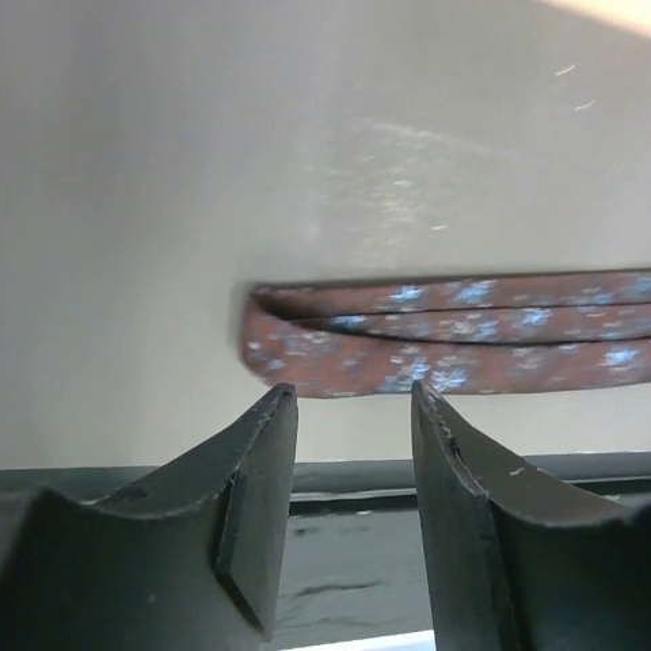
fingertip plane to the dark brown blue-speckled necktie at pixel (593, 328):
12.5 centimetres
end effector lateral offset to the dark brown blue-speckled necktie:
14.6 centimetres to the right
